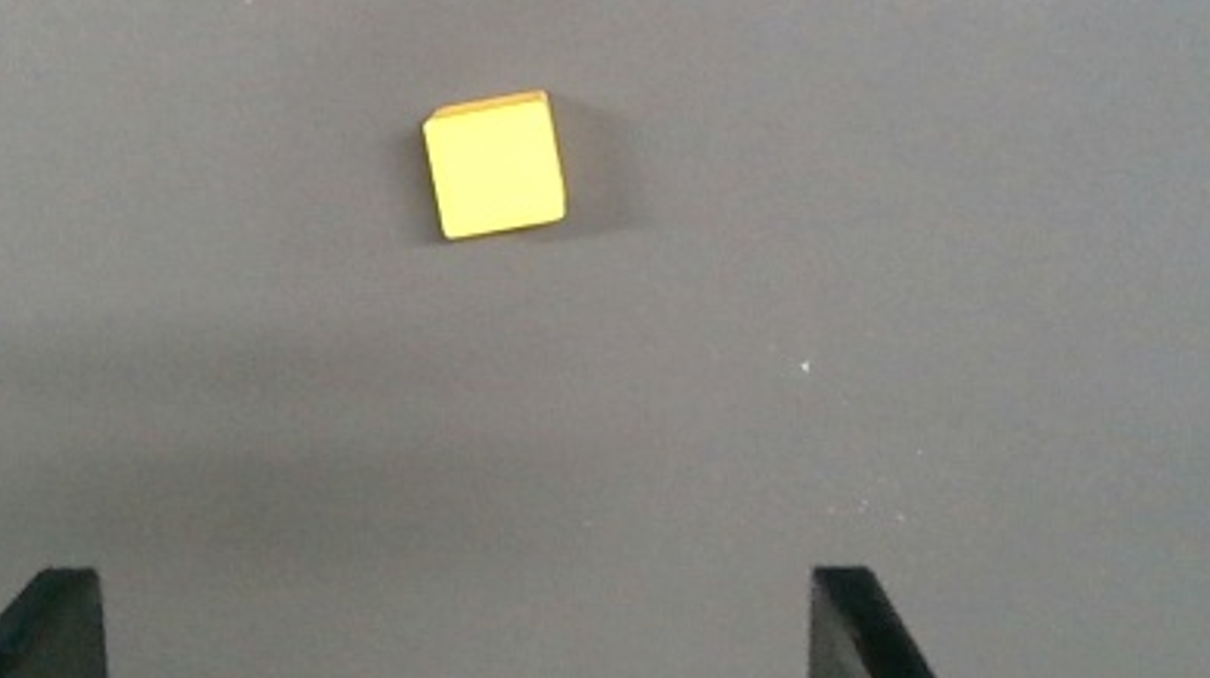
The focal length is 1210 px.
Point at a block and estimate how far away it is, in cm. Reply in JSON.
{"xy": [493, 150], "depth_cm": 49.0}
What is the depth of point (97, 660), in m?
0.153
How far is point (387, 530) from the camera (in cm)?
56.9
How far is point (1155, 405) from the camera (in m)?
0.543
